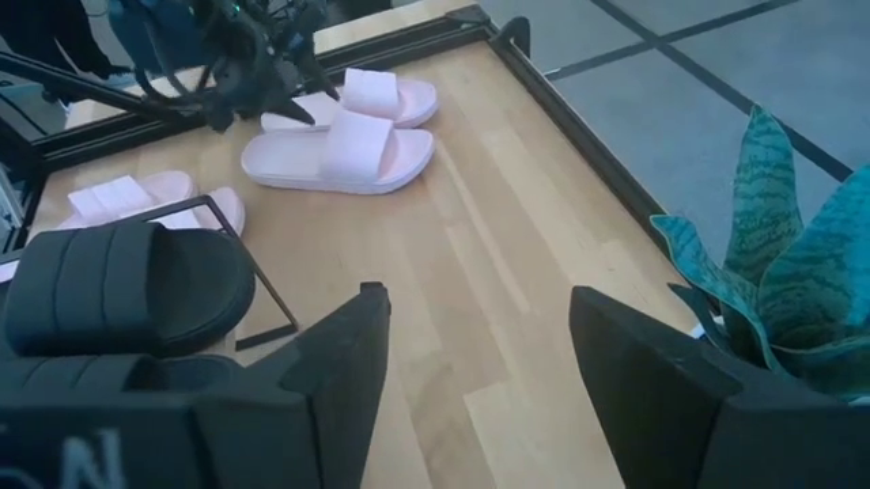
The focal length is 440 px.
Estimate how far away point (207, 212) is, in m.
0.347
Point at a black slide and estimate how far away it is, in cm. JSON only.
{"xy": [128, 287], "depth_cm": 24.8}
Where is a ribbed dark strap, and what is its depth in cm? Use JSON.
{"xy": [76, 299], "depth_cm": 24.1}
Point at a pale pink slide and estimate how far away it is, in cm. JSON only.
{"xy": [363, 158], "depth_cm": 52.7}
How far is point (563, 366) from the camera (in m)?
0.390
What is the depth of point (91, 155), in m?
0.673
